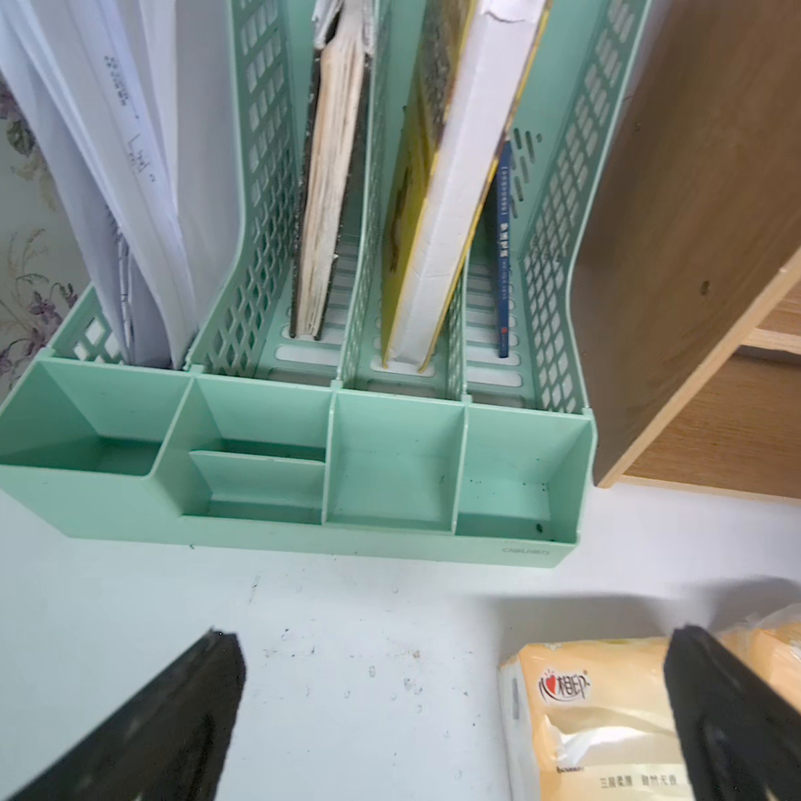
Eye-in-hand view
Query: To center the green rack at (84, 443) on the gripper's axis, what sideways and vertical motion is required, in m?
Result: To center the green rack at (84, 443) on the tool axis, the gripper moves 0.242 metres to the left and 0.069 metres down.
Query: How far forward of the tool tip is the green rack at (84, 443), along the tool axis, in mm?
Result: Something like 184 millimetres.
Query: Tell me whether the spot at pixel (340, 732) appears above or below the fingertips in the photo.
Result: In the photo, the spot at pixel (340, 732) is below the fingertips.
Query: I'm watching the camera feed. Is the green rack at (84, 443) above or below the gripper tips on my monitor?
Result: The green rack at (84, 443) appears above the gripper tips in the photo.
